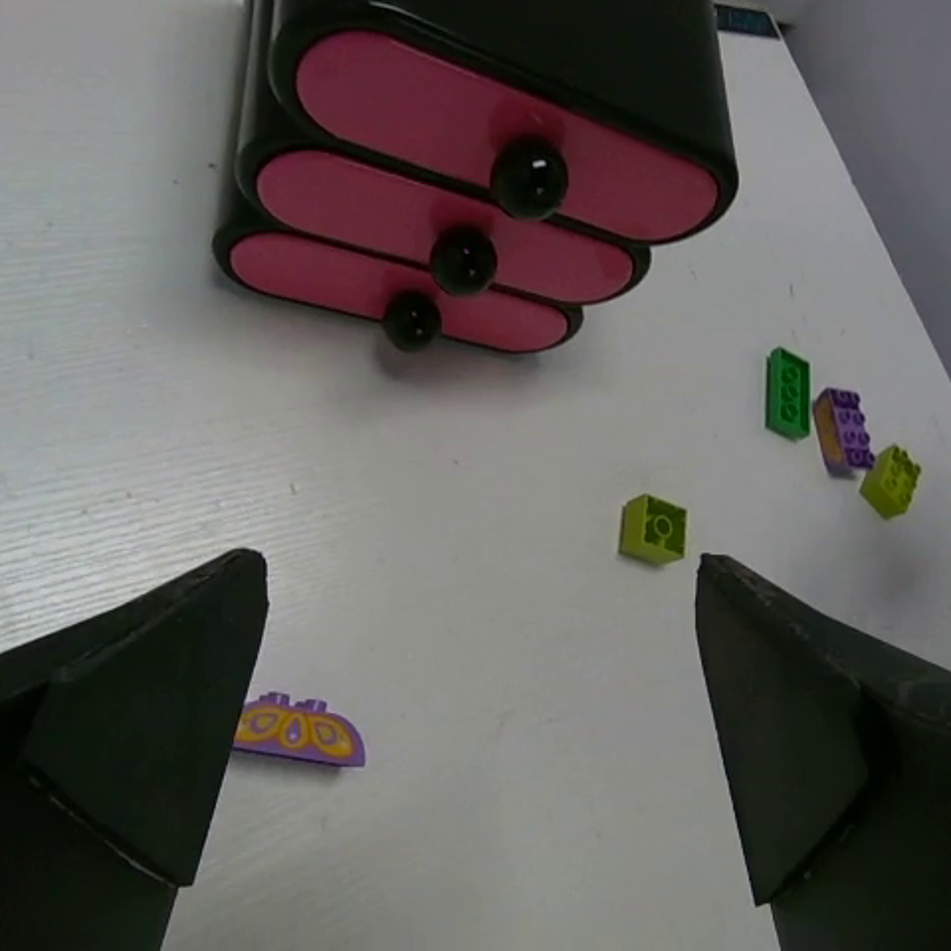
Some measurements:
Suppose a caption reads 'the yellow-green brick seen at x=656, y=528 appears on the right side of the purple arched brick seen at x=298, y=732'. Is the caption correct?
(A) yes (B) no
Answer:
A
To extend this photo's scene beyond the yellow-green brick seen at x=656, y=528, continuing away from the gripper, should I add canvas on the left or right edge?
(A) left (B) right
Answer:
B
Is nudging the purple arched brick seen at x=298, y=732 to the right in the camera frame the way to close the gap between it and the gripper?
(A) no (B) yes
Answer:
B
Which would a tape measure from the camera show a smaller reading for, the yellow-green brick seen at x=656, y=528 or the purple arched brick seen at x=298, y=732?
(A) the yellow-green brick (B) the purple arched brick
Answer:
B
If the gripper ignored the item closer to the image's bottom edge, which of the purple arched brick seen at x=298, y=732 or the yellow-green brick seen at x=656, y=528 would it pick?
(A) the yellow-green brick (B) the purple arched brick
Answer:
A
